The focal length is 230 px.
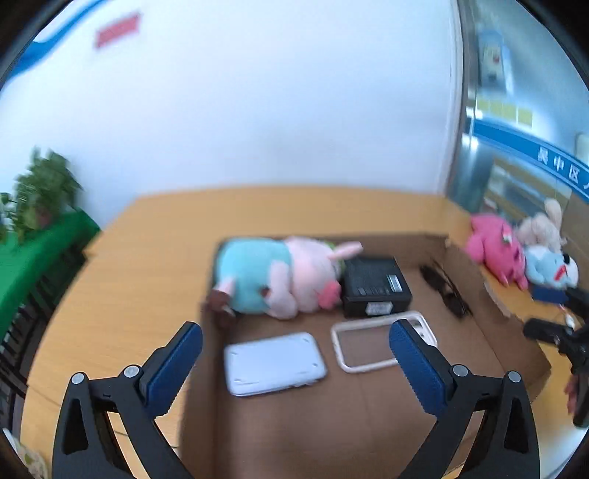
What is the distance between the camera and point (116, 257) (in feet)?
1.349

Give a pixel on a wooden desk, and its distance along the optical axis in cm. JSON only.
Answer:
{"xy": [129, 265], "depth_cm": 39.2}

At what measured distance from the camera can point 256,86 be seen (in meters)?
0.589

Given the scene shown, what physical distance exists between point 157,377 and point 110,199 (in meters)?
1.004

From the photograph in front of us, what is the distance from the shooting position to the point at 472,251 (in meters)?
0.448

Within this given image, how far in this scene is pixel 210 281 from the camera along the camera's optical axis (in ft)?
0.864

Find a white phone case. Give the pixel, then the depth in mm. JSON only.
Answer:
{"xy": [368, 348], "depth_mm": 276}

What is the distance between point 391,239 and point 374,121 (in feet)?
1.958

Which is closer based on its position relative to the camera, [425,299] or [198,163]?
[425,299]

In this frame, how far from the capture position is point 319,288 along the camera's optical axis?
0.286 metres

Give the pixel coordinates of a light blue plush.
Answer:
(549, 267)

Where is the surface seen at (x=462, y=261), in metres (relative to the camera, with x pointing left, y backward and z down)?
(-0.329, -0.353, 0.012)

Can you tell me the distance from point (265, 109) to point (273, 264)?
2.078 ft

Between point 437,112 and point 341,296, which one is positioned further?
point 437,112

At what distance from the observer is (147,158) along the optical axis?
65.3cm

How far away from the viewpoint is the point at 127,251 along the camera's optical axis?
17.05 inches

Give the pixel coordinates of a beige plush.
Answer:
[541, 225]

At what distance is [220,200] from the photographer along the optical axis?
0.671m

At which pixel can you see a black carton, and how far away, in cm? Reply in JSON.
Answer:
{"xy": [376, 286], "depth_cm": 31.4}

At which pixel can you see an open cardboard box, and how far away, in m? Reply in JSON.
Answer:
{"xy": [331, 405], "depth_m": 0.212}

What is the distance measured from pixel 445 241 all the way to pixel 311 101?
0.617 metres

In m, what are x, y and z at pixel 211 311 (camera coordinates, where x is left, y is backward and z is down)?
(0.094, -0.240, 0.064)

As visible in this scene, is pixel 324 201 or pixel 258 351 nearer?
pixel 258 351
